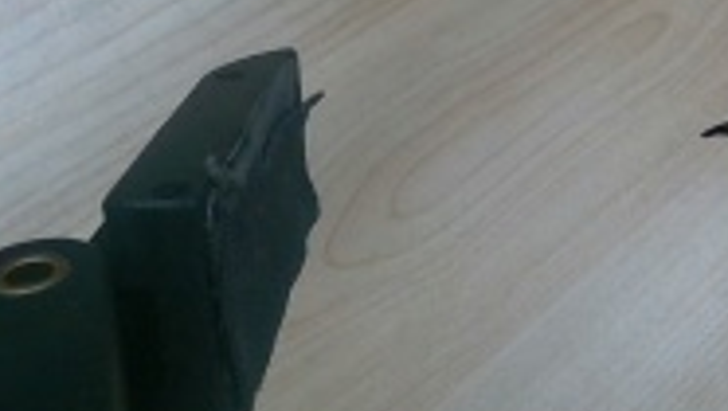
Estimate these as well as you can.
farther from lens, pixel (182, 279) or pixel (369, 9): pixel (369, 9)
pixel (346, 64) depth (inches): 9
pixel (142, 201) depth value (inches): 3
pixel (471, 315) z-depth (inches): 9
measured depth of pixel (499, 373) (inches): 9
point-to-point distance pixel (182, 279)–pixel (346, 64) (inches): 6
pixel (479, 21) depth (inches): 10
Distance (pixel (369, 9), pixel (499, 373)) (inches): 4
